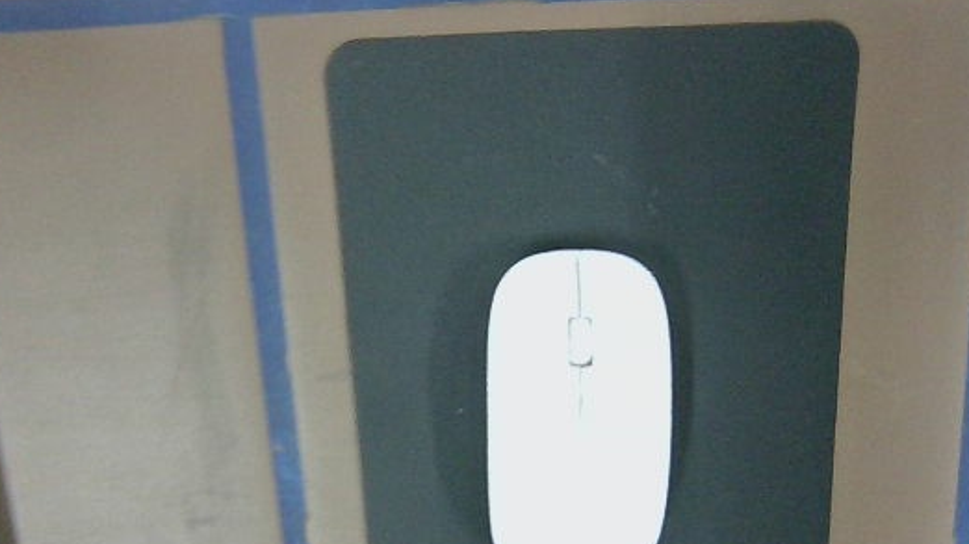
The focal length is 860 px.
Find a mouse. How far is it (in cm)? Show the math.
Pixel: (578, 340)
Edges: (487, 414), (671, 414)
Size in pixels = 671 − 487 = 184 px
True size ≈ 5.8 cm
Depth = focal length × true size / size in pixels = 860 × 5.8 / 184 = 27.1 cm
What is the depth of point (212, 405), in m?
0.291
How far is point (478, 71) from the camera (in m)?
0.265
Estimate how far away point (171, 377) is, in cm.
28.8
